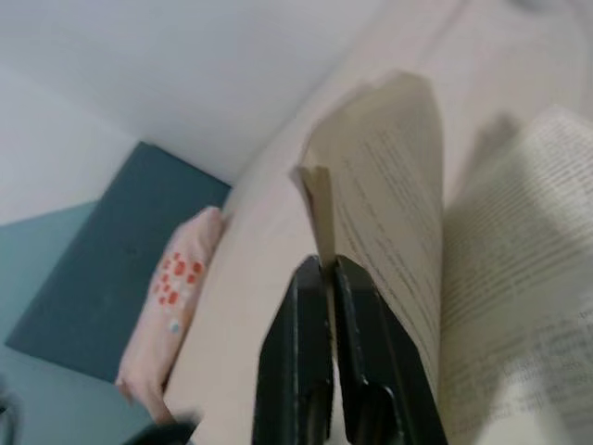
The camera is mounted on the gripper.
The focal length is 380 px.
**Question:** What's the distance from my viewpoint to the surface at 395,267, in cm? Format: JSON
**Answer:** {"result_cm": 14.9}

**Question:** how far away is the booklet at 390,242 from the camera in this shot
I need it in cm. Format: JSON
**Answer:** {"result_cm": 15.1}

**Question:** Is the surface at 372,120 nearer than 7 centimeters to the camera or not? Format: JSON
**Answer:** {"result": false}

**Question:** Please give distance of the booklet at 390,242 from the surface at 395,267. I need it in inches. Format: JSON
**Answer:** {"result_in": 0.4}

